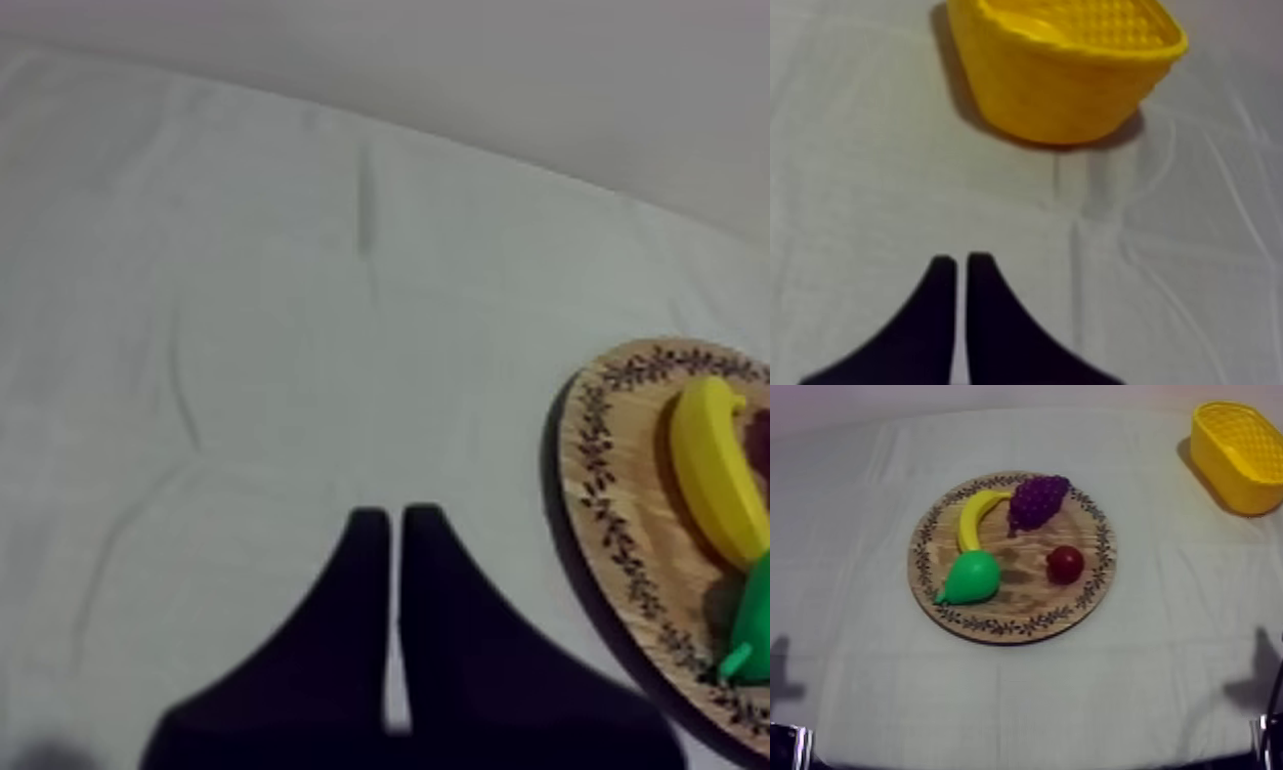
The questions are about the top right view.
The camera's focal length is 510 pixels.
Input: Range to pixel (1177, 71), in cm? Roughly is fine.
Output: 57 centimeters.
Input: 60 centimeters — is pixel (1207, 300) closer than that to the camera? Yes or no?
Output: Yes.
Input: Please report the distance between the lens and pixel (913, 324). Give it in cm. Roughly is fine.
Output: 9 centimeters.
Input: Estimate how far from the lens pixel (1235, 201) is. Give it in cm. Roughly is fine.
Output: 44 centimeters.
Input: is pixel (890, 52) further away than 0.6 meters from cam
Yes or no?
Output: No.
